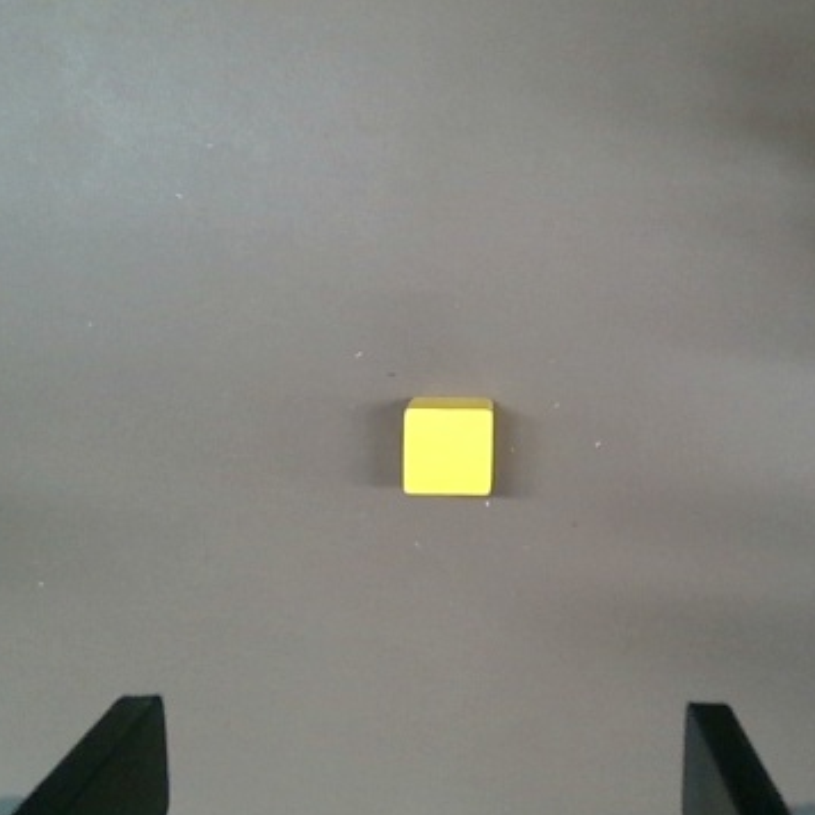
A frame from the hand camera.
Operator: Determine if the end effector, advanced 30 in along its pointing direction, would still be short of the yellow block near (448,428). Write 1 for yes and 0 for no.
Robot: 0
